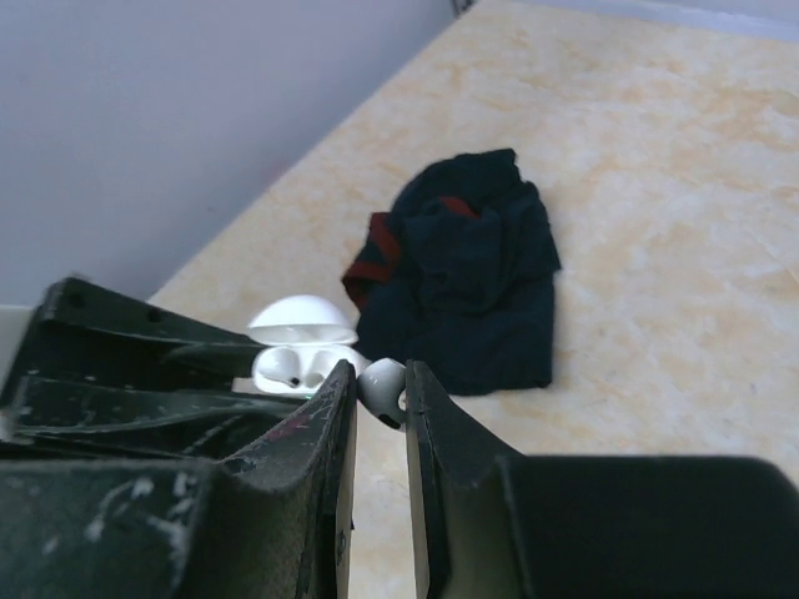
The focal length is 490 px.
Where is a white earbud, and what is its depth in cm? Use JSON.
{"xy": [381, 381], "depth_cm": 14.5}
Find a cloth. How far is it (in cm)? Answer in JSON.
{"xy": [447, 281], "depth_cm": 39.2}
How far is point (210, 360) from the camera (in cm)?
22.3
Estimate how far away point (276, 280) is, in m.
0.571
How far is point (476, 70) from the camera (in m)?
0.643
